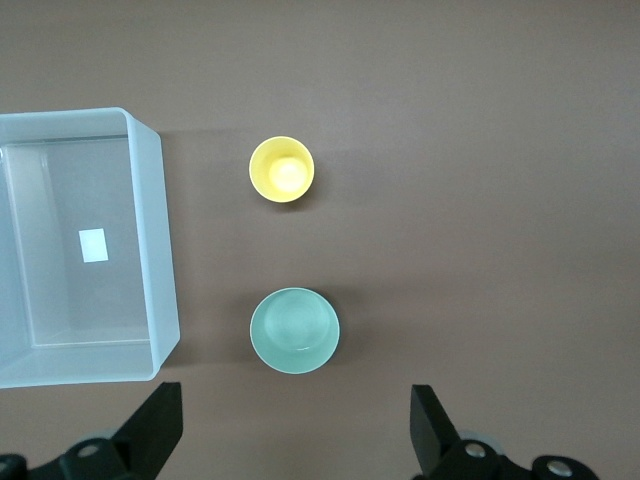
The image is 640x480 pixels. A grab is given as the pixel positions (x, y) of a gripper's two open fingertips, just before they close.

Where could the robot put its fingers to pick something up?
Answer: [[321, 333], [344, 338]]

